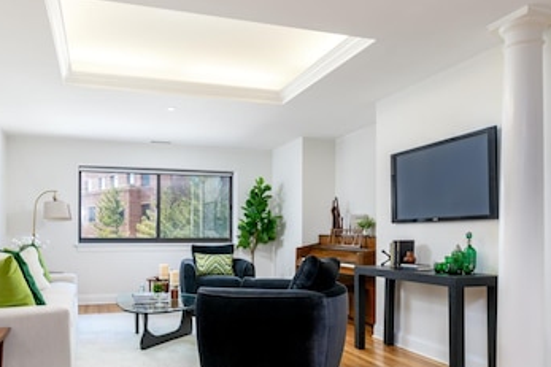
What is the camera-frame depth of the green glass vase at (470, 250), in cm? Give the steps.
Edge pixels: (470, 232), (470, 273)
True span across the view ≈ 31.3 cm
Span in pixels = 273 - 232 = 41 px
Focal length ≈ 460 px
Depth = focal length · true span / span in pixels = 460 · 31.3 / 41 = 351.2 cm
